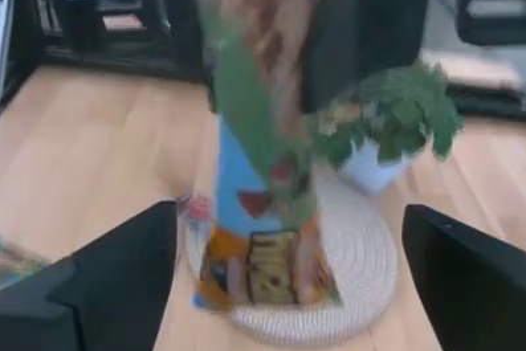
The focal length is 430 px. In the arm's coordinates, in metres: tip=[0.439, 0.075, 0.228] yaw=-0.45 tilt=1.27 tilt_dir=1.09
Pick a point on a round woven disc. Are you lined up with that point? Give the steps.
Round woven disc: pixel (361, 250)
Spot straight below the gripper: below the image
Error right in the image ≈ 0.113 m
Error up in the image ≈ 0.188 m
Image right, in the arm's axes = (cos(yaw), sin(yaw)) = (cos(-0.45), sin(-0.45)) = (0.900, -0.435)
Image up, in the arm's axes = (-sin(yaw), cos(yaw)) = (0.435, 0.900)
Move = error right × image right + error up × image up = 0.113 × (0.900, -0.435) + 0.188 × (0.435, 0.900) = (0.183, 0.120) m
Target = tip + move = (0.439, 0.075) + (0.183, 0.120) = (0.622, 0.195) m
Length of the move = √(0.183² + 0.120²) = 0.219 m
Lined up (within 0.02 m)? 0.219 ≥ 0.02, so no
